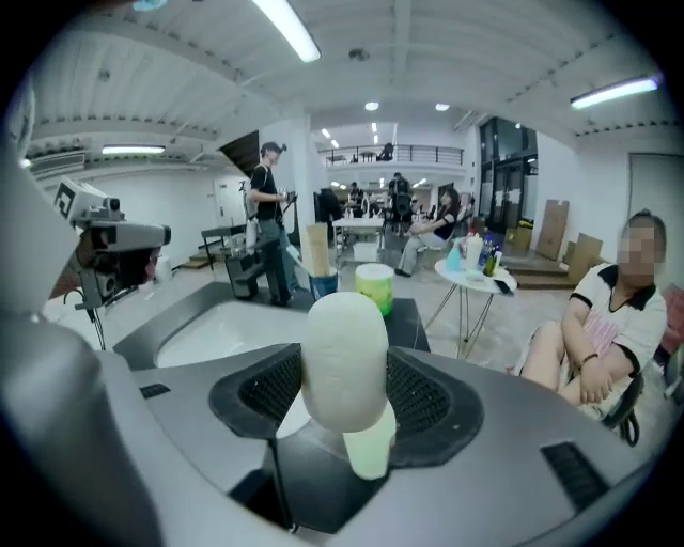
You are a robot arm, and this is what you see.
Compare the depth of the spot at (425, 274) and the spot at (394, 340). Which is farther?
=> Probably the spot at (425, 274).
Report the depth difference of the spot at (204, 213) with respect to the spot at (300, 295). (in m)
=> Depth difference is 3.45 metres.
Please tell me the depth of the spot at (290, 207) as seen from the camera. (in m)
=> The spot at (290, 207) sits about 3.01 metres away.
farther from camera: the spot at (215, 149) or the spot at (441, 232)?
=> The spot at (215, 149) is further away.
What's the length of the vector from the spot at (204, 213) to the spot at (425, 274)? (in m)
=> Just about 6.04 metres.
